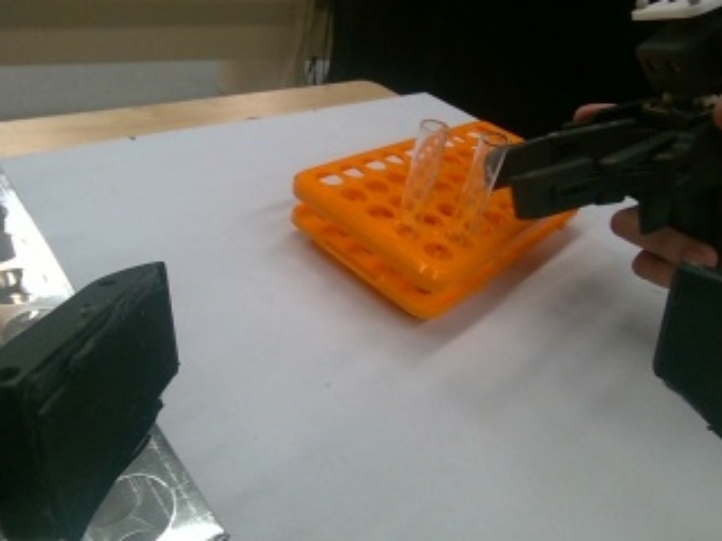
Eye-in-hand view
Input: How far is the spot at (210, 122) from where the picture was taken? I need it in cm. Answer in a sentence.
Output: The range from the camera to the spot at (210, 122) is 50.5 cm.
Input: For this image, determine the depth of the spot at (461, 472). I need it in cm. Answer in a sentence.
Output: From where the picture was taken, the spot at (461, 472) is about 22.8 cm away.
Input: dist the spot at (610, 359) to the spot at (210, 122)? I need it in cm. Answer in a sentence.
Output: Measured in 3D, the distance from the spot at (610, 359) to the spot at (210, 122) is 42.5 cm.
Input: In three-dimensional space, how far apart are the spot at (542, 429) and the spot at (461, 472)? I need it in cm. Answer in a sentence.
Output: The spot at (542, 429) and the spot at (461, 472) are 5.8 cm apart.
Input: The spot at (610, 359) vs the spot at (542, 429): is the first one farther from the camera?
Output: yes
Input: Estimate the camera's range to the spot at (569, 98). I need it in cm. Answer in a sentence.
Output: The camera's distance to the spot at (569, 98) comes out to 112.2 cm.
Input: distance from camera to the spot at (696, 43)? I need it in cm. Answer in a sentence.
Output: From where the picture was taken, the spot at (696, 43) is about 22.6 cm away.
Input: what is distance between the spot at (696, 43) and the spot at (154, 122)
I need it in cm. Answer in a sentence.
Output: The estimated distance from the spot at (154, 122) to the spot at (696, 43) is 44.3 cm.
